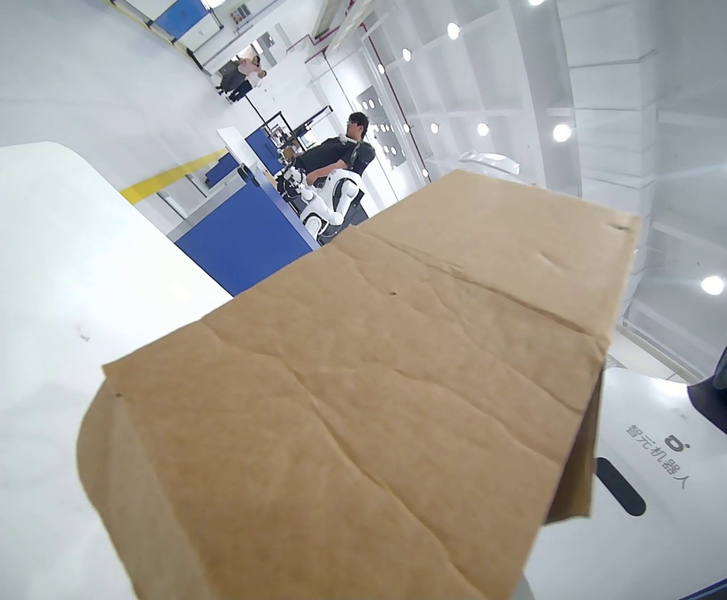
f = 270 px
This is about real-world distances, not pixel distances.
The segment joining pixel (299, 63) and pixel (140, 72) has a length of 395 cm.
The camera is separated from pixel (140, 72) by 271 cm.
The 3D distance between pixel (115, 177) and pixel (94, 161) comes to 13 cm.
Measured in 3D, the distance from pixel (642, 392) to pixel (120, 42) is 478 cm.
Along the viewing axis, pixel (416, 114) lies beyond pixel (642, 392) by 623 cm.
